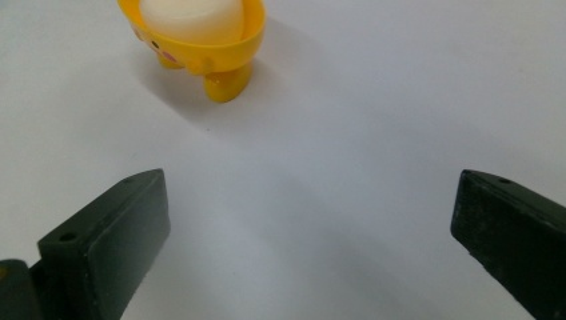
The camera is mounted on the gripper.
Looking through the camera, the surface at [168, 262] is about 0.15 meters away.
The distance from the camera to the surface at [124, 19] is 0.27 meters.
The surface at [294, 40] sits 0.23 meters from the camera.
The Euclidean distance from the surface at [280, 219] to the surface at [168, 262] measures 0.06 meters.
